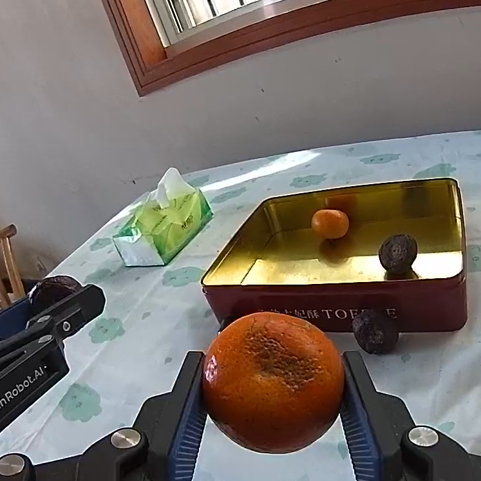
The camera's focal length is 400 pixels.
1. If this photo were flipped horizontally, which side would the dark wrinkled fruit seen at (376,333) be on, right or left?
left
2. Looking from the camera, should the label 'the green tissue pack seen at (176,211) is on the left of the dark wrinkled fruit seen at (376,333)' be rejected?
no
